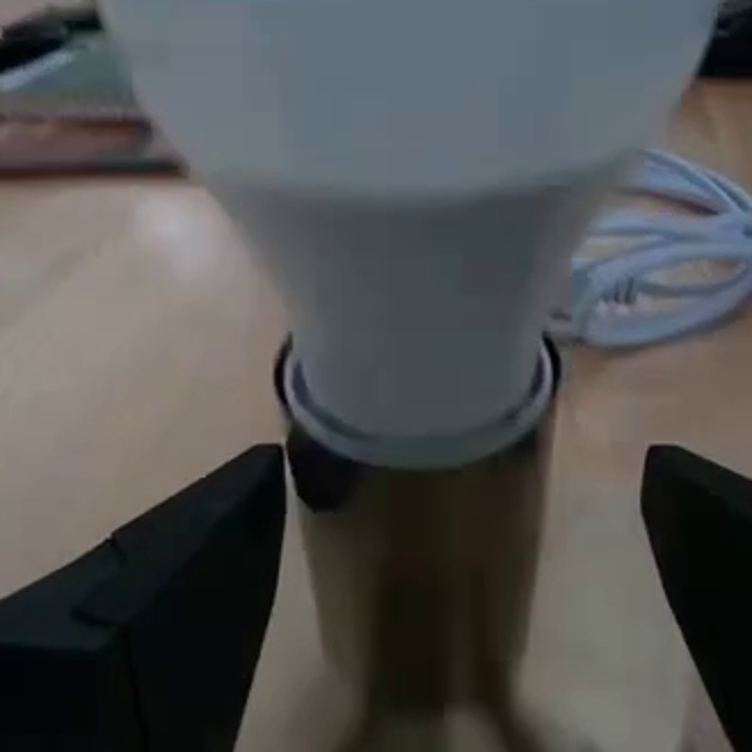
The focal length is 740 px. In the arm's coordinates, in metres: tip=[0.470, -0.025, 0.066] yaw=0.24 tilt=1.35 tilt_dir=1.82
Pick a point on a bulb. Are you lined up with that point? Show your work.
Bulb: pixel (412, 158)
Spot straight below the gripper: (454, 625)
Error right in the image ≈ -0.008 m
Error up in the image ≈ -0.021 m (measured parallel to the ground, though from here the point appears above the landing spot)
Image right, in the arm's axes = (cos(yaw), sin(yaw)) = (cos(0.24), sin(0.24)) = (0.971, 0.238)
Image up, in the arm's axes = (-sin(yaw), cos(yaw)) = (-0.238, 0.971)
Move = error right · image right + error up · image up = -0.008 · (0.971, 0.238) + (-0.021) · (-0.238, 0.971) = (-0.003, -0.022) m
New position = tip + move = (0.470, -0.025) + (-0.003, -0.022) = (0.467, -0.047) m
Distance to move = √((-0.003)² + (-0.022)²) = 0.022 m
Lined up (within 0.02 m)? 0.022 ≥ 0.02, so no
